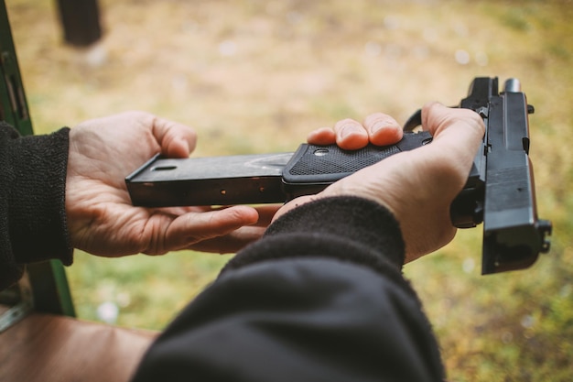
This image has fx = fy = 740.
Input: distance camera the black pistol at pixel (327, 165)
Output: 40.6 centimetres.
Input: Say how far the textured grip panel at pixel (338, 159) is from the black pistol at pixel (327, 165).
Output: 0.8 centimetres.
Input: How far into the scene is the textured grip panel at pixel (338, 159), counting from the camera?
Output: 40.9 centimetres.
